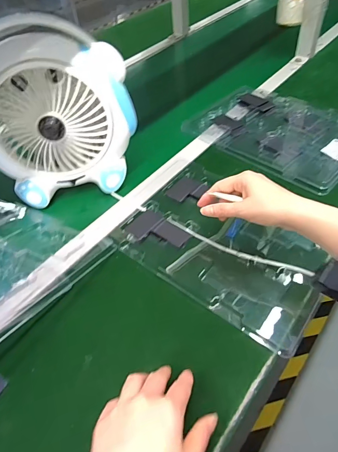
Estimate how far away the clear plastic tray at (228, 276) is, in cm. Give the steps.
Edges: (146, 200), (312, 311)
Physical span ≈ 30.3 cm
Apparent span = √((312 - 146)² + (311 - 200)²) = 200 px
Focal length ≈ 320 px
Distance from the camera = focal length · physical span / apparent span = 320 · 30.3 / 200 = 48.5 cm
